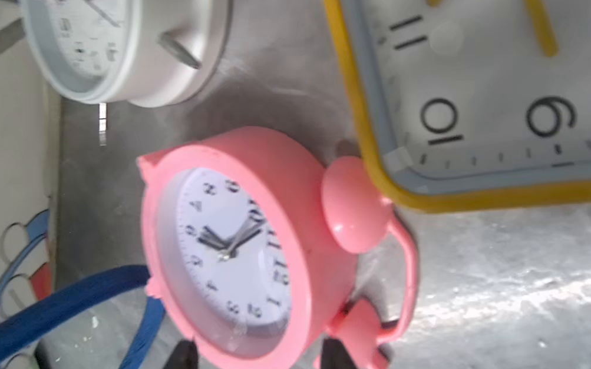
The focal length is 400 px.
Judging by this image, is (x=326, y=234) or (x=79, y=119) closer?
(x=326, y=234)

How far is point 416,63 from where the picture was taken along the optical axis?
126mm

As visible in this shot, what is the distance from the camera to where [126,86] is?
176 mm

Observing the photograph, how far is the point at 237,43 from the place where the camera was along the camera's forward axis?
7.57 inches

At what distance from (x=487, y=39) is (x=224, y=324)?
0.17m

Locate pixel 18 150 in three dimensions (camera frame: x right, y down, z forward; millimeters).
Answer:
(-178, -20, 234)

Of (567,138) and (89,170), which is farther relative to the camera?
(89,170)

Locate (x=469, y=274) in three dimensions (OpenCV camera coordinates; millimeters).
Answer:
(65, 31, 164)

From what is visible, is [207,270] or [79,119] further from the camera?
[79,119]

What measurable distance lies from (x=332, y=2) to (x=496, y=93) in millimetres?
53

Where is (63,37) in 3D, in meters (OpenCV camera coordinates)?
(-0.128, -0.076, 0.198)

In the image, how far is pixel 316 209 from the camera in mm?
164

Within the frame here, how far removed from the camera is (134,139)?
0.26 metres

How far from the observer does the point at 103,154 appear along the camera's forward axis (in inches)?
11.22

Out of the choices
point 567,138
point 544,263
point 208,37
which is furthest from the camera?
point 208,37

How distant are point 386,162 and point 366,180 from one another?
0.04 meters

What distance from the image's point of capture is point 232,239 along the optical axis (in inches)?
7.57

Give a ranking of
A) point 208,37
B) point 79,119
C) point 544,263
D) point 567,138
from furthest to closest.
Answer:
point 79,119, point 208,37, point 544,263, point 567,138

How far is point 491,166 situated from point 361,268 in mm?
82

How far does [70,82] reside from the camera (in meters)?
0.19

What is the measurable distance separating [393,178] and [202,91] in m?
0.13

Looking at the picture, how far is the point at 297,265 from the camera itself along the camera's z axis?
157mm

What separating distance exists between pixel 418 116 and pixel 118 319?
308mm
